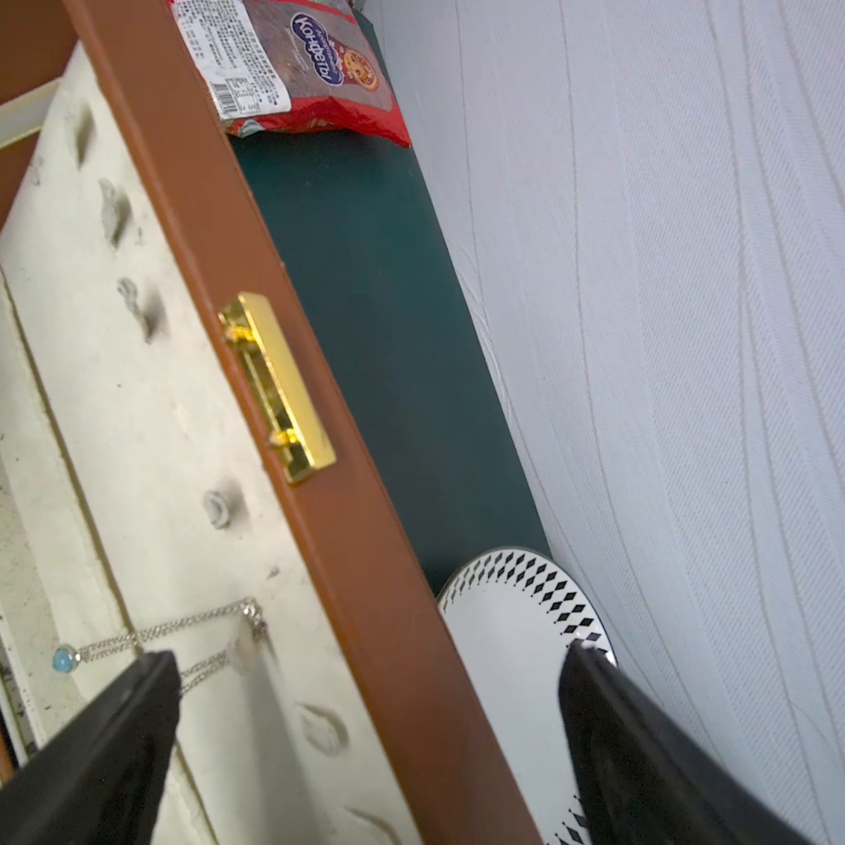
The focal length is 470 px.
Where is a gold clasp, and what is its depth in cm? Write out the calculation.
Pixel: (298, 435)
Edges: (236, 299), (312, 472)
Span in the image = √((312 − 236)² + (472 − 299)²) = 189 px
Physical span ≈ 3.4 cm
Distance from the camera = focal length × physical span ÷ span in the image = 470 × 3.4 ÷ 189 = 8.5 cm
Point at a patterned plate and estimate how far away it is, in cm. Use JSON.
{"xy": [518, 611], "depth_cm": 39.7}
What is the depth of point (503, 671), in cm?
37.7
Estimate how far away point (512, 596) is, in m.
0.40
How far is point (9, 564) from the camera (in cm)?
19.3
